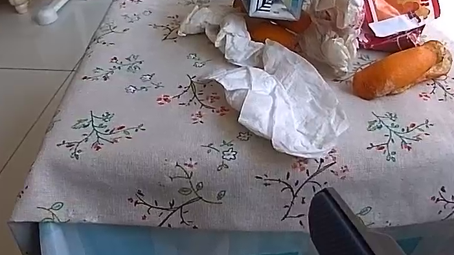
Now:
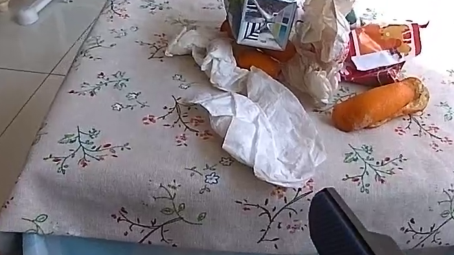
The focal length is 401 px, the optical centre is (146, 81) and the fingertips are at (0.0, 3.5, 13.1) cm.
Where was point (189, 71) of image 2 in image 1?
[203, 49]
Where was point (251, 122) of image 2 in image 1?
[268, 94]
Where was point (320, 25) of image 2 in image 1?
out of view
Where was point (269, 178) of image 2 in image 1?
[289, 150]
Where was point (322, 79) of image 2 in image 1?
[339, 47]
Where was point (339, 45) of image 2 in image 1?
[353, 9]
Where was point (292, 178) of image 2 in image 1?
[313, 149]
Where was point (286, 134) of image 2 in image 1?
[306, 105]
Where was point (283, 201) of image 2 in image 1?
[305, 174]
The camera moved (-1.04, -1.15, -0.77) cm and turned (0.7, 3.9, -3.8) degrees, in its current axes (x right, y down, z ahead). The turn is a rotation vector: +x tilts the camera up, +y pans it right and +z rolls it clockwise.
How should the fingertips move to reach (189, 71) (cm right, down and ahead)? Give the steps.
Same point in image 1: (203, 49)
Lens distortion: small
Corrected for the turn = (203, 49) rotated by (-0.7, -3.9, 3.8) degrees = (177, 57)
Parallax in y = 57 − 71 = -14 px
Pixels from centre = 57 − 81 = -24 px
Depth = (focal length × move down − pixels from centre × move ahead) / parallax = (401 × (-1.15) − (-24) × (-0.77)) / (-14) = (-461.15 − 18.48) / (-14) = -479.63 / (-14) = 34.3 cm
Right of the camera = (x − centre x) × depth / focal length = (189 − 146) × 34.3 / 401 = 3.7 cm
Down from the camera = (y − centre y) × depth / focal length = (71 − 81) × 34.3 / 401 = -0.9 cm
From the fingertips = (right, down, depth) − fingertips = (3.7, -0.9, 34.3) − (0.0, 3.5, 13.1) = (3.7, -4.4, 21.2) cm
Between the fingers? no
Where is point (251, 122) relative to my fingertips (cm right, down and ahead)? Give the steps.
Same point in image 1: (268, 94)
Lens distortion: small
Corrected for the turn = (268, 94) rotated by (-0.7, -3.9, 3.8) degrees = (238, 106)
Parallax in y = 106 − 122 = -16 px
Pixels from centre = 106 − 81 = 25 px
Depth = (focal length × move down − pixels from centre × move ahead) / parallax = (401 × (-1.15) − 25 × (-0.77)) / (-16) = (-461.15 − (-19.25)) / (-16) = -441.9 / (-16) = 27.6 cm
Right of the camera ≈ 7.5 cm
Down from the camera ≈ 2.9 cm
From the fingertips = (right, down, depth) − fingertips = (7.5, 2.9, 27.6) − (0.0, 3.5, 13.1) = (7.5, -0.6, 14.5) cm
Between the fingers? no
